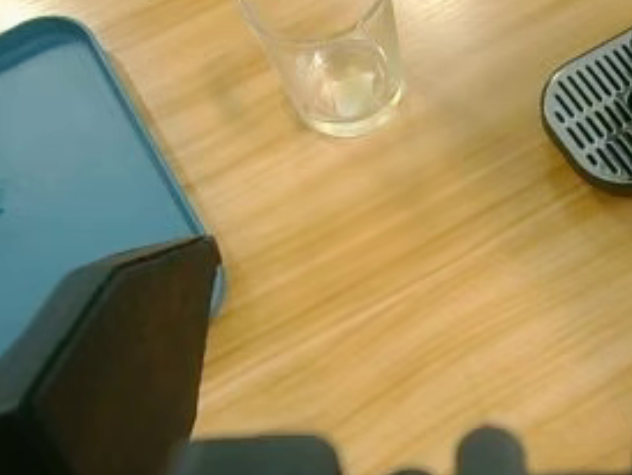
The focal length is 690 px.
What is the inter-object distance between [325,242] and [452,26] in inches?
6.14

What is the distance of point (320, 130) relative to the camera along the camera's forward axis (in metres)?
0.402

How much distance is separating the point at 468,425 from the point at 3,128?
0.322m

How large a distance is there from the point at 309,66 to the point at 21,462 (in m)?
0.291

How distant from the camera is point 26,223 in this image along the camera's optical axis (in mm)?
426

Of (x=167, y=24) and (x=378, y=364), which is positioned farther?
(x=167, y=24)

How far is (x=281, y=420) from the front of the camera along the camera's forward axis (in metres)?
0.342

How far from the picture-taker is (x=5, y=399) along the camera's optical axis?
81 millimetres

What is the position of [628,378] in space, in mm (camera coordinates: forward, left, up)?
(304, -148, -67)

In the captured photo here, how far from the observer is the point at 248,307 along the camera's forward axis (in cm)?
37.3

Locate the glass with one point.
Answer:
[320, 33]

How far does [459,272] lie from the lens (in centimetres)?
35.0

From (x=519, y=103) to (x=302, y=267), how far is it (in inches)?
6.06

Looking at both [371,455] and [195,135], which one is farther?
[195,135]

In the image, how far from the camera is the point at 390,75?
372 mm

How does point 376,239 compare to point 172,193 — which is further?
point 172,193

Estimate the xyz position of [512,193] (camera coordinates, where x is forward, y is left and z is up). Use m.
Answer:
(0.361, -0.105, 0.025)

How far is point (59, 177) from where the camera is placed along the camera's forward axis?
43.4 cm
